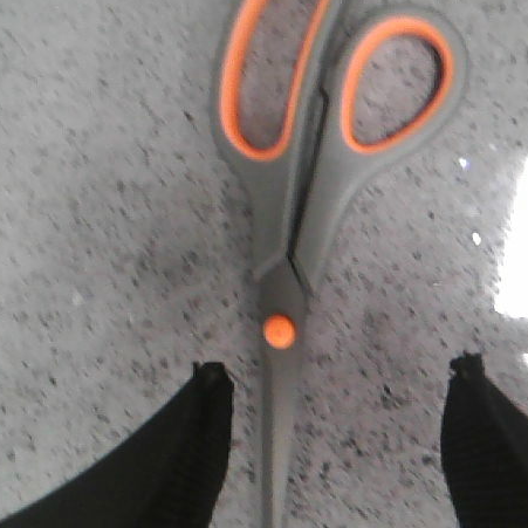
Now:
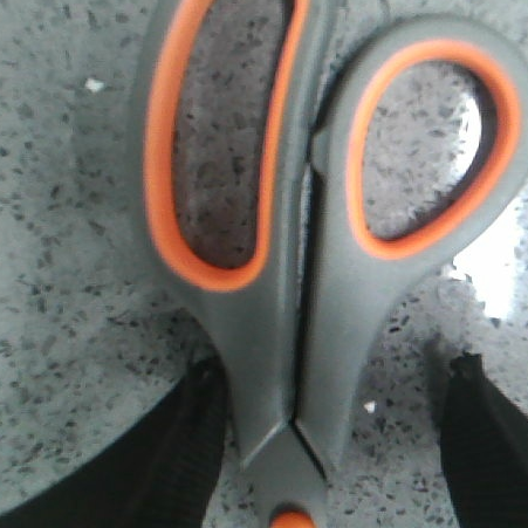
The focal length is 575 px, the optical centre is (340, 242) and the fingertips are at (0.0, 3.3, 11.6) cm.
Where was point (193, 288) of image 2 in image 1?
[240, 155]
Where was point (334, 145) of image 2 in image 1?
[337, 73]
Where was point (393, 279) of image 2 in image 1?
[364, 167]
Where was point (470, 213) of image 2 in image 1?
[417, 132]
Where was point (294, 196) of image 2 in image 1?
[310, 105]
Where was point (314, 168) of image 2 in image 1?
[325, 92]
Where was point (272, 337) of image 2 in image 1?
[284, 196]
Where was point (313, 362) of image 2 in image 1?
[306, 215]
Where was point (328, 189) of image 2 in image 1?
[331, 102]
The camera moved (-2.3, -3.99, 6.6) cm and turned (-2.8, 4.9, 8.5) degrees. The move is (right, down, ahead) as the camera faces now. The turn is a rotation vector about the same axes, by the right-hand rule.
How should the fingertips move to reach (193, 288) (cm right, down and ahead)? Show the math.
Match in image 1: (240, 155)
Lens distortion: small
Corrected for the turn = (240, 155) rotated by (2.8, -4.9, -8.5) degrees = (173, 144)
Parallax in y = 144 - 288 = -144 px
Pixels from centre = 144 - 242 = -98 px
Depth = (focal length × move down - pixels from centre × move ahead) / parallax = (575 × (-3.99) - (-98) × 6.6) / (-144) = (-2294.25 - (-646.8)) / (-144) = -1647.45 / (-144) = 11.4 cm
Right of the camera = (x - centre x) × depth / focal length = (193 - 340) × 11.4 / 575 = -2.9 cm
Down from the camera = (y - centre y) × depth / focal length = (288 - 242) × 11.4 / 575 = 0.9 cm
Offset = (right, down, depth) - fingertips = (-2.9, 0.9, 11.4) - (0.0, 3.3, 11.6) = (-2.9, -2.4, -0.2) cm
If I closed now, would that point be between the fingertips? no
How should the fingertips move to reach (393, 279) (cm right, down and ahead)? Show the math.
Match in image 1: (364, 167)
Lens distortion: small
Corrected for the turn = (364, 167) rotated by (2.8, -4.9, -8.5) degrees = (301, 139)
Parallax in y = 139 - 279 = -140 px
Pixels from centre = 139 - 242 = -103 px
Depth = (focal length × move down - pixels from centre × move ahead) / parallax = (575 × (-3.99) - (-103) × 6.6) / (-140) = (-2294.25 - (-679.8)) / (-140) = -1614.45 / (-140) = 11.5 cm
Right of the camera = (x - centre x) × depth / focal length = (393 - 340) × 11.5 / 575 = 1.1 cm
Down from the camera = (y - centre y) × depth / focal length = (279 - 242) × 11.5 / 575 = 0.7 cm
Offset = (right, down, depth) - fingertips = (1.1, 0.7, 11.5) - (0.0, 3.3, 11.6) = (1.1, -2.6, -0.1) cm
If I closed now, would that point be between the fingertips? no
